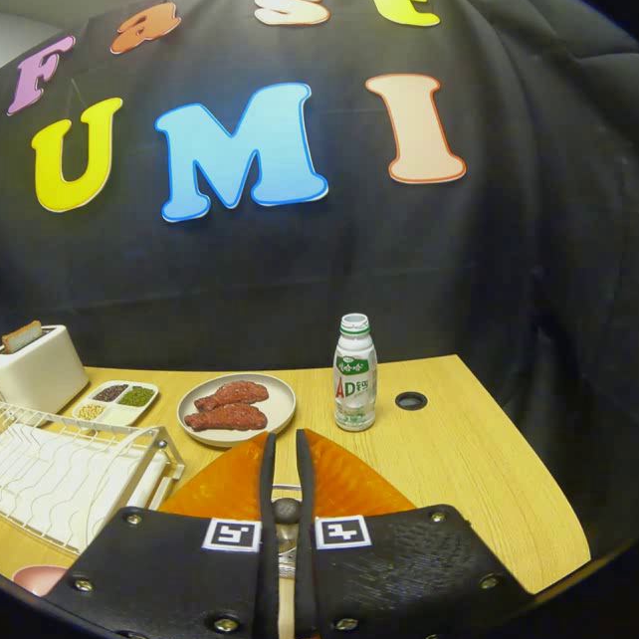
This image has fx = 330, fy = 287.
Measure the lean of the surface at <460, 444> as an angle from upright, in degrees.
approx. 90 degrees
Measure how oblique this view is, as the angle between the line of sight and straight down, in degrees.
approx. 70 degrees
